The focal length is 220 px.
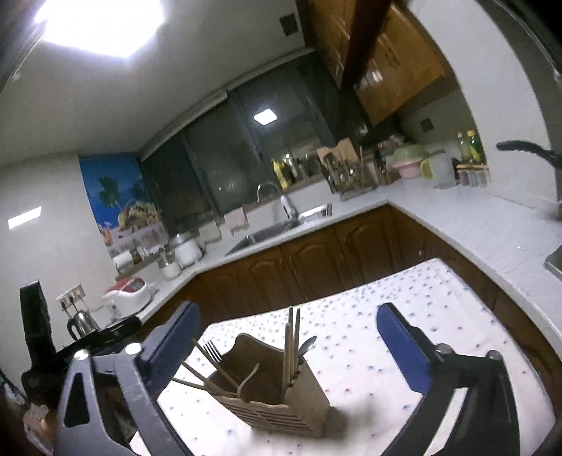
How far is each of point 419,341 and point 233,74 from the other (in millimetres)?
2230

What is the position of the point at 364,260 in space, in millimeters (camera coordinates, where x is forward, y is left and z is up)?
(1260, -483, -120)

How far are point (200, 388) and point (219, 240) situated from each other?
6.104ft

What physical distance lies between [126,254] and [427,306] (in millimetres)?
2028

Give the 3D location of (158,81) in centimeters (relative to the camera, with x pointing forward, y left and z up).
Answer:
(112.5, 99.4, 125.1)

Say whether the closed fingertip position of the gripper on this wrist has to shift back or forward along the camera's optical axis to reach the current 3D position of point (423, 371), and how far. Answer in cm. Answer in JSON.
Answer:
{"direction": "back", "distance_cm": 7.2}

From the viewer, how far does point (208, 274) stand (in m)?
1.51

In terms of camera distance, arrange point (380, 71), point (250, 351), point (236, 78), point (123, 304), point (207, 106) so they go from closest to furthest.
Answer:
1. point (250, 351)
2. point (380, 71)
3. point (123, 304)
4. point (236, 78)
5. point (207, 106)

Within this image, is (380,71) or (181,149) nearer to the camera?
(380,71)

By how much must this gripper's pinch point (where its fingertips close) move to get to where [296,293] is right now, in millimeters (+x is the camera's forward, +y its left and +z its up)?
(1294, -70, -318)

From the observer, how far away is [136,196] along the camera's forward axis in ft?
6.26

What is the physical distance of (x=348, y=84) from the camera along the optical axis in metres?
1.37

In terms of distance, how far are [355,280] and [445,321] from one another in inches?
40.43

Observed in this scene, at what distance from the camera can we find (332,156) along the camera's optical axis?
56.66 inches

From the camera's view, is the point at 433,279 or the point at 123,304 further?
the point at 123,304

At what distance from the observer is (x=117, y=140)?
1.51 m

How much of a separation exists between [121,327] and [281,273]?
1.25m

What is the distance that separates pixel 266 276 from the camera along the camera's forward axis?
56.14 inches

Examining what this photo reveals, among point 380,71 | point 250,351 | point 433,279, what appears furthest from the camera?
point 380,71

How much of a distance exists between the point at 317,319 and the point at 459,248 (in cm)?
41.2

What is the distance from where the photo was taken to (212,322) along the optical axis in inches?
58.72

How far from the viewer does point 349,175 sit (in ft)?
4.71

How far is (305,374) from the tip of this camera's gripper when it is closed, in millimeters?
169

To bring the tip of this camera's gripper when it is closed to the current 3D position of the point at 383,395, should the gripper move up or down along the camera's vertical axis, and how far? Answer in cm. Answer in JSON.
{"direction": "down", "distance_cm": 20.1}

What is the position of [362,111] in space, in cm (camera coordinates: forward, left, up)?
(157.5, -67.5, 113.9)

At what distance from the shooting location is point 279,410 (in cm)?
20.1

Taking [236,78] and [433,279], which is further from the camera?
[236,78]
